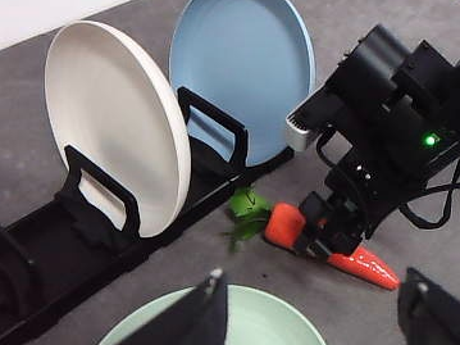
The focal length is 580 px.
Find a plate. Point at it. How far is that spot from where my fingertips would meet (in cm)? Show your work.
Where the fingertips would meet: at (315, 289), depth ≈ 13.3 cm
Plate: at (242, 45), depth ≈ 65.3 cm
Ahead = object depth − fingertip depth = 65.3 − 13.3 = 52.0 cm
Right of the fingertips ≈ -8.2 cm
Down from the fingertips ≈ -16.8 cm
Distance = √(ahead² + right² + down²) = √(52.0² + (-8.2)² + (-16.8)²) = 55.3 cm
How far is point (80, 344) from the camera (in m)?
0.501
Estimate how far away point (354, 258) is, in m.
0.556
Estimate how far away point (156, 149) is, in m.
0.542
